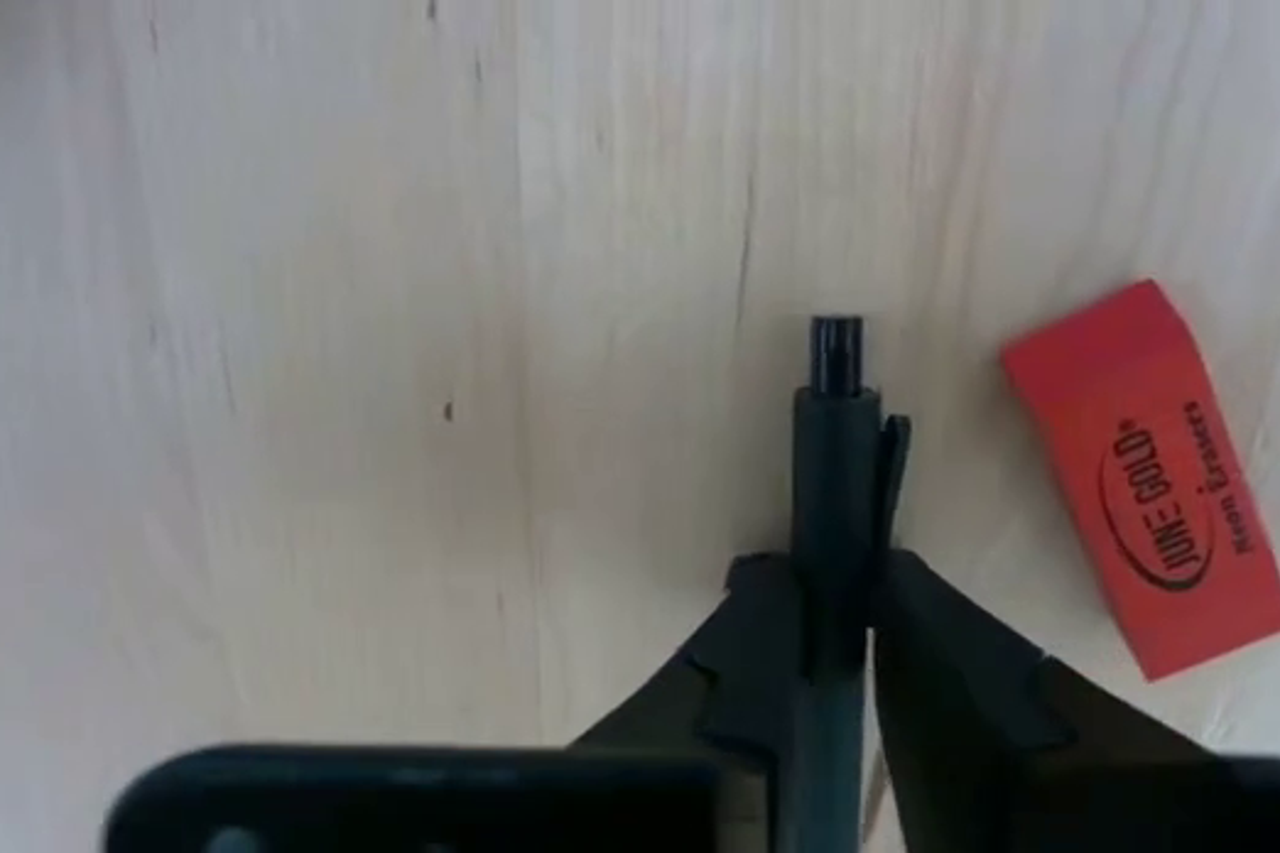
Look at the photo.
1. How wide should I open the fingers to get around the red eraser? [inches] Format: JSON
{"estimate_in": 0.7}
2. Depth estimate for the red eraser, please. [inches] Format: JSON
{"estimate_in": 3.3}
